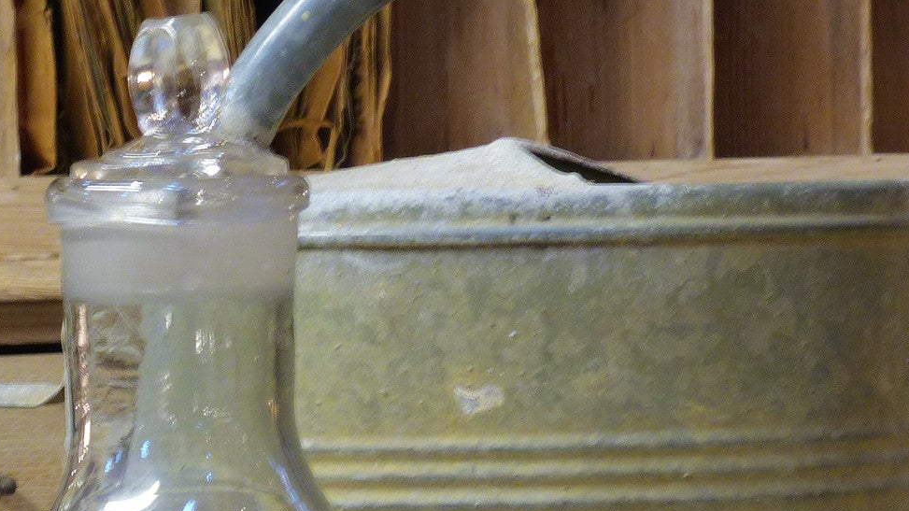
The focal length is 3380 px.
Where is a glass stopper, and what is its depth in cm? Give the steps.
Location: (177, 73)
Opposite edges: (166, 134), (189, 14)
Size in pixels = sqrt((189 - 166)^2 + (134 - 14)^2) = 122 px
Actual size: about 3.2 cm
Depth = focal length * actual size / size in pixels = 3380 * 3.2 / 122 = 88.7 cm
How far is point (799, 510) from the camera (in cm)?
99.3
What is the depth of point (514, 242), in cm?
97.9
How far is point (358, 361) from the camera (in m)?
0.993
